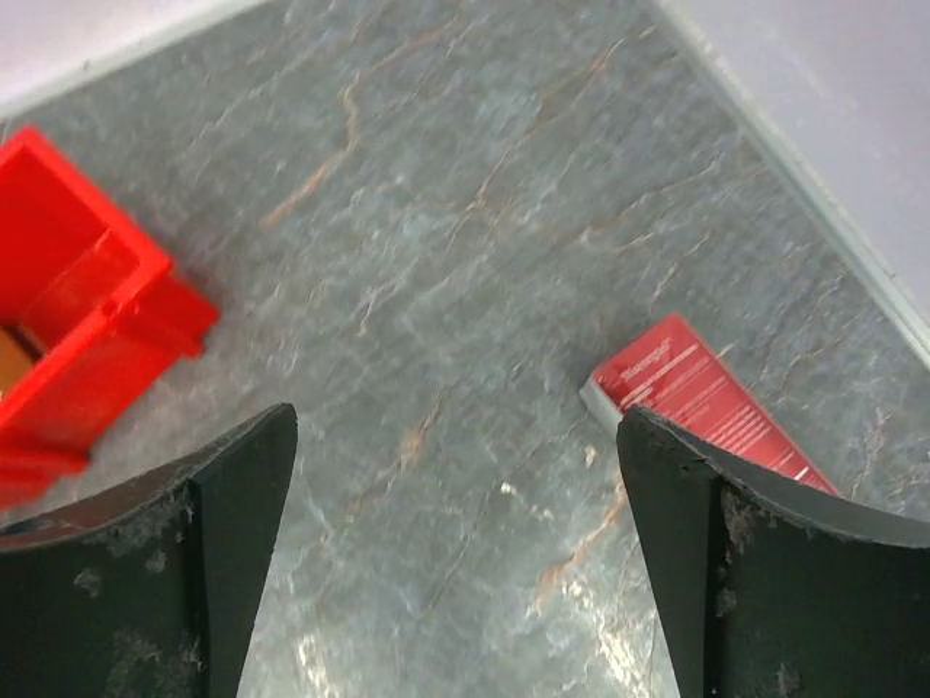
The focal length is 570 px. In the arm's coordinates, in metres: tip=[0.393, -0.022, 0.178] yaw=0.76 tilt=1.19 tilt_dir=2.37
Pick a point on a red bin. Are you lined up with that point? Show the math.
Red bin: pixel (92, 290)
Going straight down, the gripper lands at: (482, 476)
Error right in the image ≈ -0.239 m
Error up in the image ≈ 0.116 m
Image right, in the arm's axes = (cos(yaw), sin(yaw)) = (cos(0.76), sin(0.76)) = (0.725, 0.689)
Image up, in the arm's axes = (-sin(yaw), cos(yaw)) = (-0.689, 0.725)
Move = error right × image right + error up × image up = -0.239 × (0.725, 0.689) + 0.116 × (-0.689, 0.725) = (-0.253, -0.081) m
Goal = tip + move = (0.393, -0.022) + (-0.253, -0.081) = (0.140, -0.103) m
Distance to move = √((-0.253)² + (-0.081)²) = 0.266 m
Lined up (within 0.02 m)? 0.266 ≥ 0.02, so no
